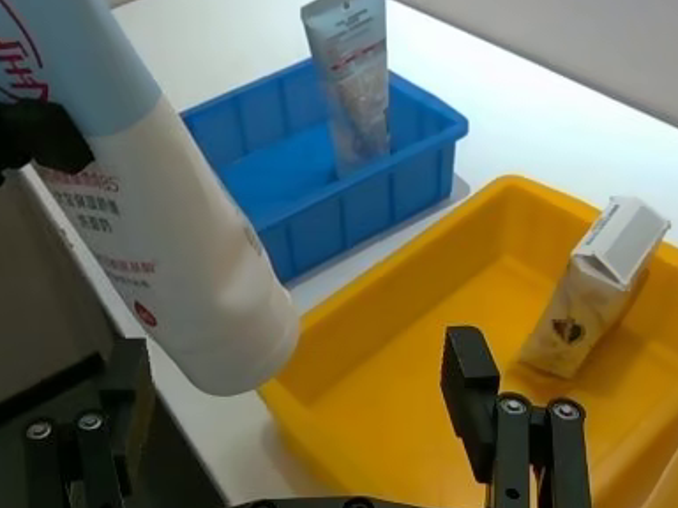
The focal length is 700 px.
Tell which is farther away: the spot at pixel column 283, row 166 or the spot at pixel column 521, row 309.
the spot at pixel column 283, row 166

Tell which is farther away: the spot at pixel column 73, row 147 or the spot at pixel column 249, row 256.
the spot at pixel column 249, row 256

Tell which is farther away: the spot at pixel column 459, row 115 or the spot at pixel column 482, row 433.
the spot at pixel column 459, row 115

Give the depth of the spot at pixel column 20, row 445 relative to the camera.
approximately 1.177 m

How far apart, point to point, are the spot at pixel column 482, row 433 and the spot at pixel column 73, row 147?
approximately 0.122 m

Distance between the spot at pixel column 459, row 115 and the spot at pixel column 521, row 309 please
approximately 0.159 m

